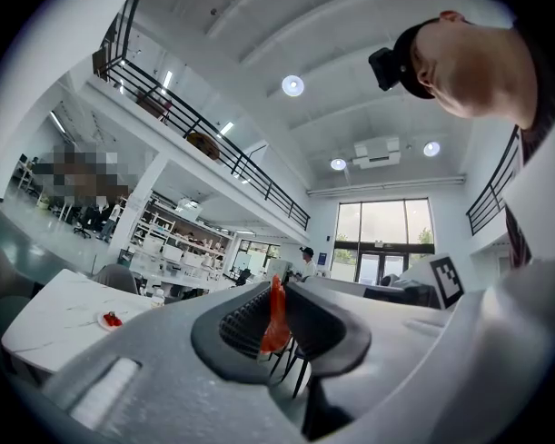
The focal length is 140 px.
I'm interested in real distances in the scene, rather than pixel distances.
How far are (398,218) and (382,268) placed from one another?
186.3 cm

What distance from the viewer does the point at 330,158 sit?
5.013 m

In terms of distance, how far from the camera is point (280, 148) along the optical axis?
4.273 m

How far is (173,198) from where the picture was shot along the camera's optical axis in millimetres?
4814

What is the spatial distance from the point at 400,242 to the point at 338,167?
331.4 centimetres

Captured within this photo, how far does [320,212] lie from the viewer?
5.653 metres

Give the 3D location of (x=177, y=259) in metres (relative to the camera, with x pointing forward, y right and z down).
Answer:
(2.110, -1.781, 0.678)

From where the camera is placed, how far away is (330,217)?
5298 mm

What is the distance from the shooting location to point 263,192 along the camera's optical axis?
159.04 inches

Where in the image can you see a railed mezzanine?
(181, 133)

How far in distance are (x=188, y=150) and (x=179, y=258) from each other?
1.973 meters

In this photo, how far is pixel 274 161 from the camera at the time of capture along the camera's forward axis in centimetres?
436.8

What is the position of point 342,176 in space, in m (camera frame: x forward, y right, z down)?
(5.414, 2.837, -1.963)

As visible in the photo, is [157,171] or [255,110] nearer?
[157,171]

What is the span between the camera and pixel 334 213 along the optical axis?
17.197ft

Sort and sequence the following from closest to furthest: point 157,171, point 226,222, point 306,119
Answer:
point 157,171, point 306,119, point 226,222

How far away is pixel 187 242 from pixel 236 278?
498.3 centimetres

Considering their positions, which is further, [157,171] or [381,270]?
[381,270]
